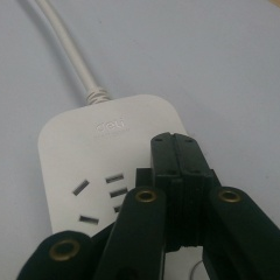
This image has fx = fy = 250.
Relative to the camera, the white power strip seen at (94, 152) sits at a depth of 10.9 cm.
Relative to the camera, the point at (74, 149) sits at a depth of 10.9 cm.
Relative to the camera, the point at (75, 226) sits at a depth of 9.4 cm.
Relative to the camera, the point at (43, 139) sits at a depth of 11.1 cm.
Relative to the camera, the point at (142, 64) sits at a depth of 17.8 cm.
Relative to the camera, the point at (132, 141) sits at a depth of 11.3 cm.
